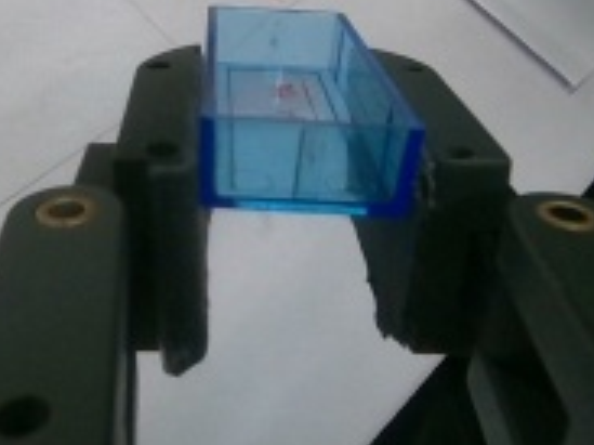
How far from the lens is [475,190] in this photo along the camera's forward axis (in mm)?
89

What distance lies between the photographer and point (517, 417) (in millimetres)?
84

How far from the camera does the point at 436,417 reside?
0.194 m

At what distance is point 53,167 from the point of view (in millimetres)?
185

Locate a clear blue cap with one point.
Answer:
[303,112]

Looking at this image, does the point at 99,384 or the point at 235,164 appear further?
the point at 235,164

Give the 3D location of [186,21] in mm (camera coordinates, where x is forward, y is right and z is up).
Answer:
(217, -35, 64)

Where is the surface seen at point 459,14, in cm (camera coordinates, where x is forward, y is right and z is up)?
(25.0, 5.7, 7.4)

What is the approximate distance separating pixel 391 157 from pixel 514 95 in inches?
6.57

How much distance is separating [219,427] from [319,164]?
10.2 centimetres

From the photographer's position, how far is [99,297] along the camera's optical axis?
66 mm

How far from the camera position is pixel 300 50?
12.2 cm

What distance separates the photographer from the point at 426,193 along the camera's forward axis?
9.0 centimetres

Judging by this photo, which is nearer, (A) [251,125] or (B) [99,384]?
(B) [99,384]

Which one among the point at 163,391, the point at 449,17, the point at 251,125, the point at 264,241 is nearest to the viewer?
the point at 251,125

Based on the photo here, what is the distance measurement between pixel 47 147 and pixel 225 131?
4.58 inches

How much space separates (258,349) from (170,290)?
98 mm

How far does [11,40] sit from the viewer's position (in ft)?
0.644
